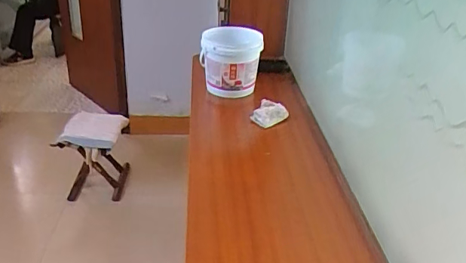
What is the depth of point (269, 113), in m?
1.134
